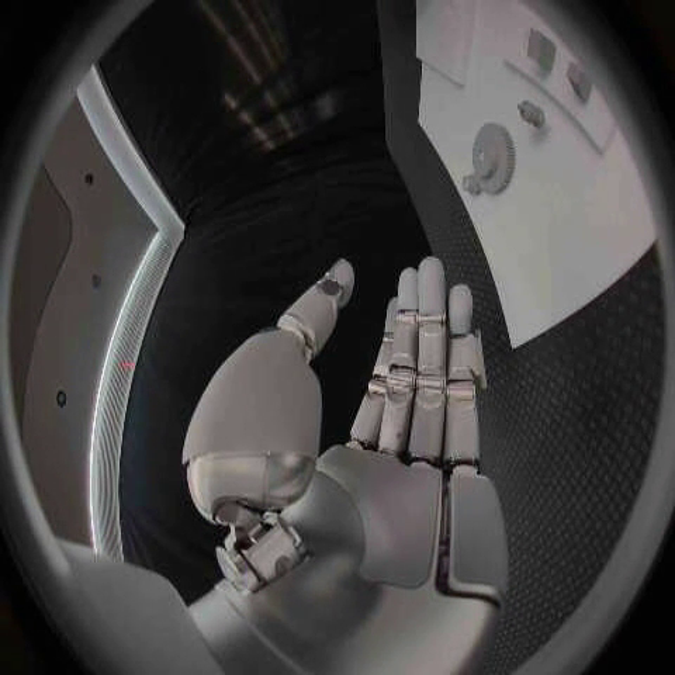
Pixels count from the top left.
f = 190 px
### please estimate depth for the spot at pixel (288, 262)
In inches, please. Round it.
38 inches

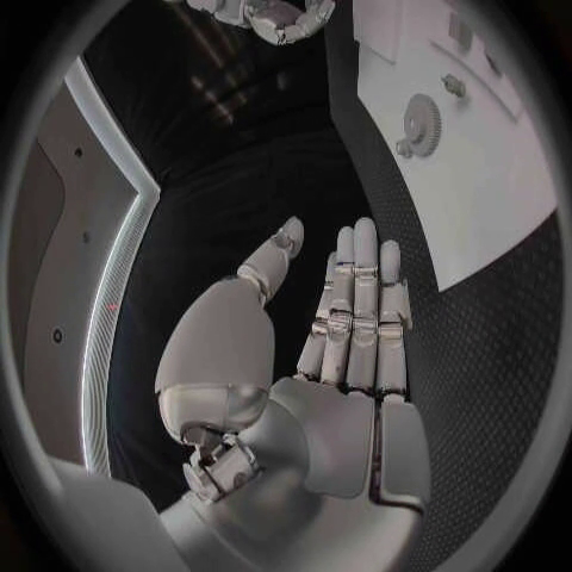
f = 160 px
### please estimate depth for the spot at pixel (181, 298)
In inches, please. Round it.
35 inches

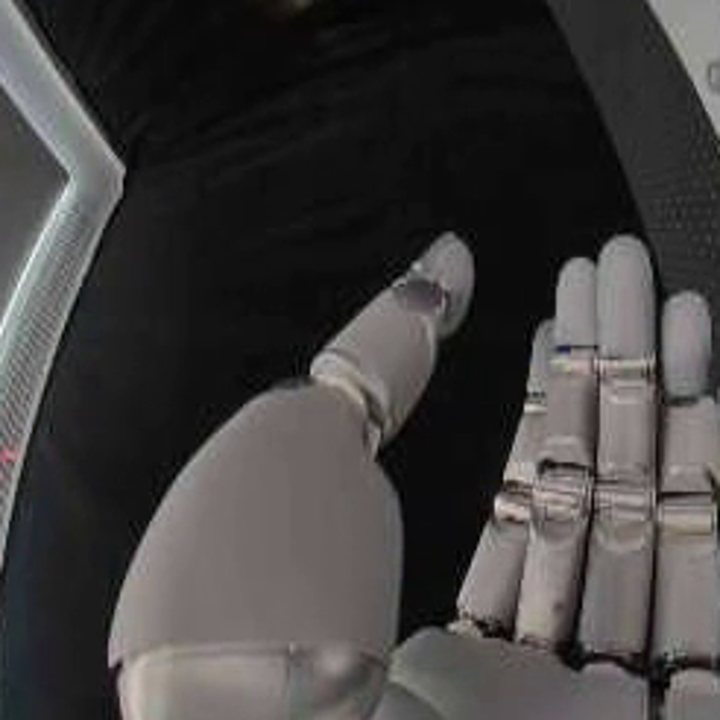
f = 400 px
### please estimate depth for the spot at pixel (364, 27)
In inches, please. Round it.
52 inches

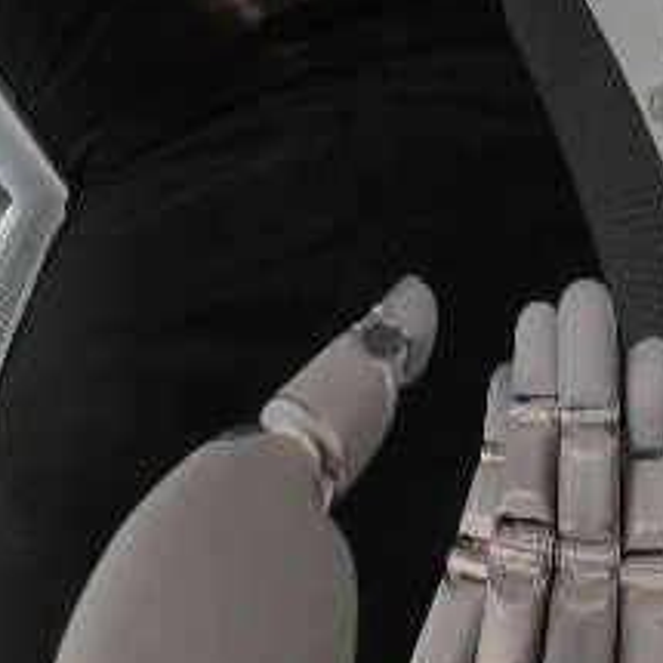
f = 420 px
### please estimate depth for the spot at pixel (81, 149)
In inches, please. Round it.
66 inches

